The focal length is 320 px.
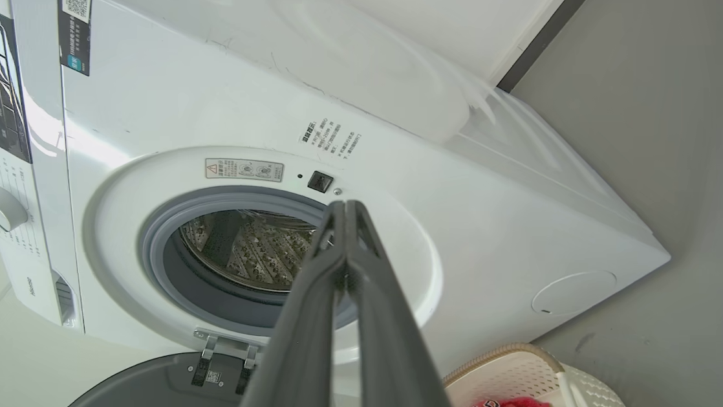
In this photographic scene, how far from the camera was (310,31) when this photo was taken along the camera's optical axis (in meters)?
0.373

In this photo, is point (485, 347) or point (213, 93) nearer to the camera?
point (213, 93)

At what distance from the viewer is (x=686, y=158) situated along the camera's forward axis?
464 mm

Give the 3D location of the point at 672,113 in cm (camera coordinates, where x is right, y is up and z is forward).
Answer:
(48.4, 14.0, 49.7)

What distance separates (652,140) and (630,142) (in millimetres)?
34

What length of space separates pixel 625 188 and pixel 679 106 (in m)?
0.145

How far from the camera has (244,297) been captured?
1.957ft

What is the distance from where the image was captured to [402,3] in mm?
729

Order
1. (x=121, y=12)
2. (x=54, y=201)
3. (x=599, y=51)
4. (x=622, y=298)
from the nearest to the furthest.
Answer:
1. (x=121, y=12)
2. (x=54, y=201)
3. (x=622, y=298)
4. (x=599, y=51)

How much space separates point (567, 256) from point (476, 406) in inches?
12.26

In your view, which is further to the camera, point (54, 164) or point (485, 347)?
point (485, 347)

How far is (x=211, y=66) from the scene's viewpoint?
24.0 centimetres

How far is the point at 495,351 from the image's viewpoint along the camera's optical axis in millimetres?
477

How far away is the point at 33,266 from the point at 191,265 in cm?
21.3

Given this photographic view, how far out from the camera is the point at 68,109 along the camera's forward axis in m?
0.259

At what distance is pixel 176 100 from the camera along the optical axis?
25.6 centimetres

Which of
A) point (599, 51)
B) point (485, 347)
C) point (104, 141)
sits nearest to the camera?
point (104, 141)

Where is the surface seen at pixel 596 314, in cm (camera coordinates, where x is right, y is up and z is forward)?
(36.4, -17.2, 51.0)

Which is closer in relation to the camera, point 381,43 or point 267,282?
point 381,43

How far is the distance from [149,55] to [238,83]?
71 mm

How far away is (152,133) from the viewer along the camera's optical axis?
275mm

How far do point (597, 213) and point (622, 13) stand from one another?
1.682ft

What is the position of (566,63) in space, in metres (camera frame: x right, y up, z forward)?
(0.466, 0.319, 0.728)
